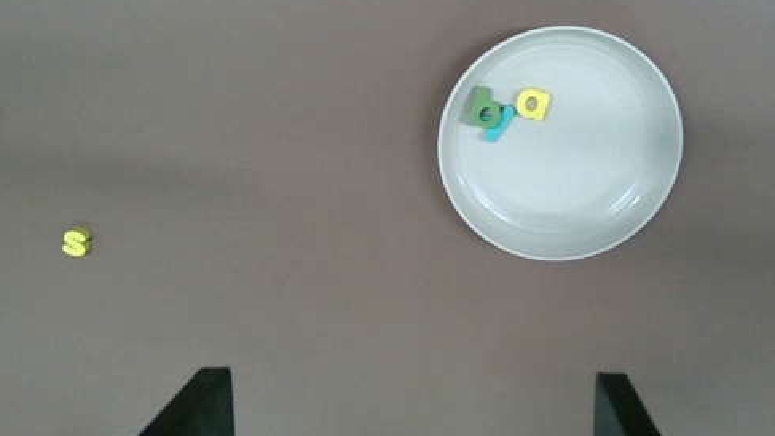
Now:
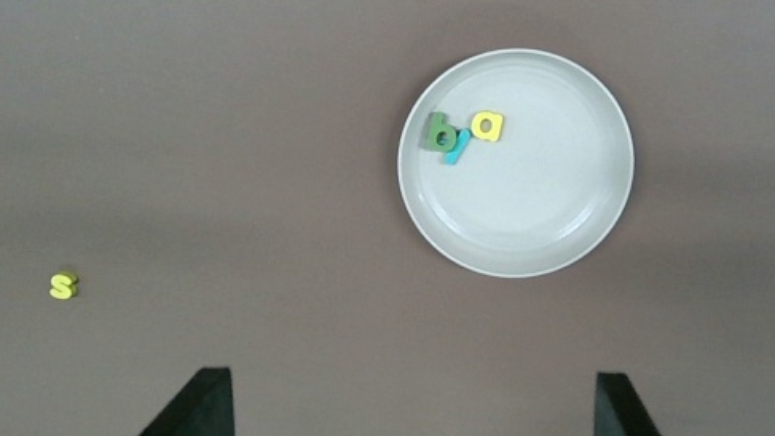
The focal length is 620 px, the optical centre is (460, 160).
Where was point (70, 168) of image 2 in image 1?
[87, 121]
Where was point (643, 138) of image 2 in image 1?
[692, 126]
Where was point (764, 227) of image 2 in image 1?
out of view
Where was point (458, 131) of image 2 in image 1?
[502, 108]
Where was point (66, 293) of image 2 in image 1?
[79, 249]
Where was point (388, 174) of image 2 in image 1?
[426, 147]
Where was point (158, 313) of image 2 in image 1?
[175, 276]
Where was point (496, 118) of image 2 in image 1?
[543, 97]
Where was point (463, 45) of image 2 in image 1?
[514, 17]
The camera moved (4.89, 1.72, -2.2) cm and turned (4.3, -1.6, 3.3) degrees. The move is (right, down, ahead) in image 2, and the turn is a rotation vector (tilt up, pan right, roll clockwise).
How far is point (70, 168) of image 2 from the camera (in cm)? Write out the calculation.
Match in image 1: (87, 121)
Lens distortion: small
Without the rotation = (87, 121) rotated by (-4.3, 1.6, -3.3) degrees = (110, 188)
Parallax in x = 110 - 70 = 40 px
Pixels from centre = 110 - 460 = -350 px
Depth = (focal length * move right - pixels from centre * move ahead) / parallax = (620 * 4.89 - (-350) * (-2.2)) / 40 = (3031.8 - 770) / 40 = 2261.8 / 40 = 56.5 cm
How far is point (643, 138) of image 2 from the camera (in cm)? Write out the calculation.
Match in image 1: (692, 126)
Lens distortion: small
Without the rotation = (692, 126) rotated by (-4.3, 1.6, -3.3) degrees = (710, 159)
Parallax in x = 710 - 643 = 67 px
Pixels from centre = 710 - 460 = 250 px
Depth = (focal length * move right - pixels from centre * move ahead) / parallax = (620 * 4.89 - 250 * (-2.2)) / 67 = (3031.8 - (-550)) / 67 = 3581.8 / 67 = 53.5 cm
